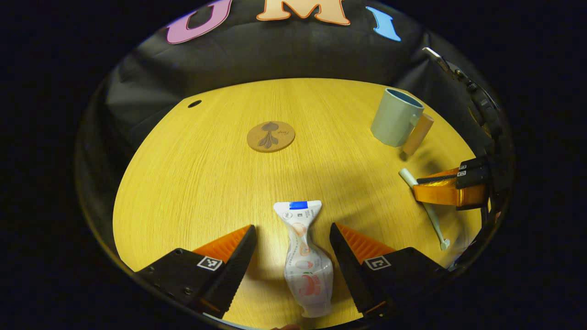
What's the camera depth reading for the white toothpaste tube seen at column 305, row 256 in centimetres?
11.0 cm.

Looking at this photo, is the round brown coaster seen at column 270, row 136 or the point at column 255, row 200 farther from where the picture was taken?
The round brown coaster seen at column 270, row 136.

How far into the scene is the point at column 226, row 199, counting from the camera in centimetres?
17.0 cm.

